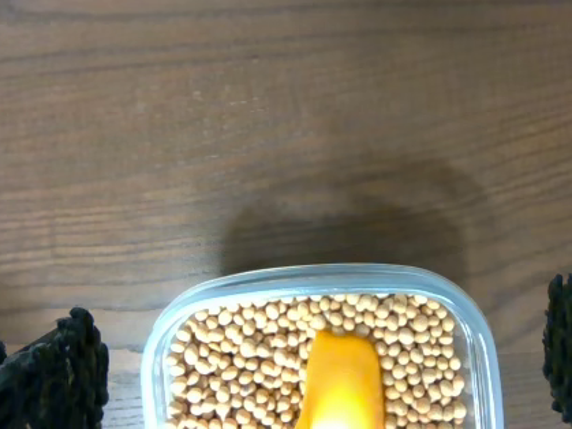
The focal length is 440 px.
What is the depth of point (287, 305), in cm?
21.3
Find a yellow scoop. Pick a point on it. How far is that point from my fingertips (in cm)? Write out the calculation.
Where the fingertips would meet: pixel (307, 343), depth ≈ 9.5 cm
Yellow scoop: pixel (344, 406), depth ≈ 18.5 cm
Ahead = object depth − fingertip depth = 18.5 − 9.5 = 9.0 cm
Right of the fingertips ≈ 1.5 cm
Down from the fingertips ≈ 6.0 cm
Distance = √(ahead² + right² + down²) = √(9.0² + 1.5² + 6.0²) = 10.9 cm
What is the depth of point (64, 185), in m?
0.276
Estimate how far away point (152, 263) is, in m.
0.274
